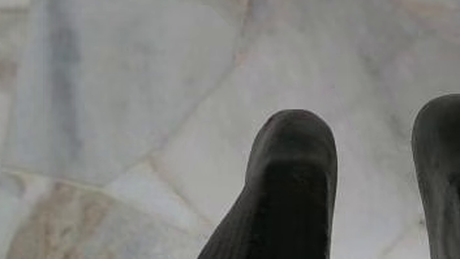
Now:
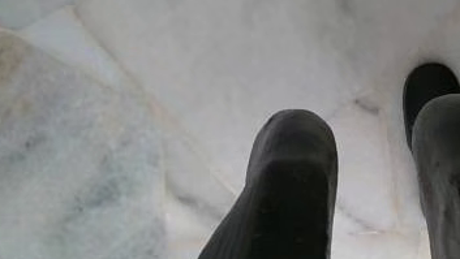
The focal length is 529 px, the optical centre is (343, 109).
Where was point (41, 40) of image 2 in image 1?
[122, 194]
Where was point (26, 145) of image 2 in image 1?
out of view
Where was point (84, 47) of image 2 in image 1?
[161, 196]
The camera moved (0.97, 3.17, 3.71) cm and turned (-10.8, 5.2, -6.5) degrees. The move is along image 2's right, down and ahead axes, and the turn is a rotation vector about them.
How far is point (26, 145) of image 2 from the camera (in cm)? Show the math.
Same point in image 1: out of view, so can't triangulate
Estimated depth ≈ 68.4 cm
